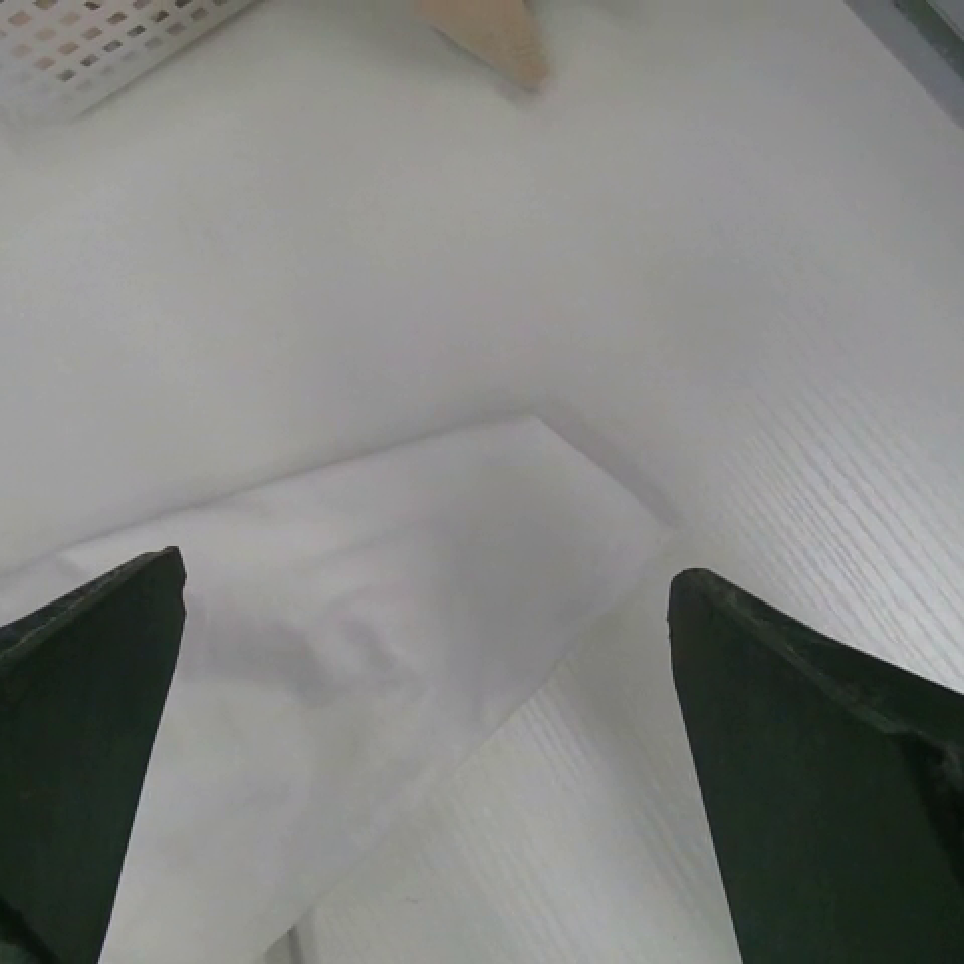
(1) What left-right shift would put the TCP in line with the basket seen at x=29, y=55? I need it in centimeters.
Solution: Left by 14.2 centimetres.
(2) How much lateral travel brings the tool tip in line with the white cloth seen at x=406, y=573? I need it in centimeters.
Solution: Left by 0.9 centimetres.
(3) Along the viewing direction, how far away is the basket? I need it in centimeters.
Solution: About 30.4 centimetres.
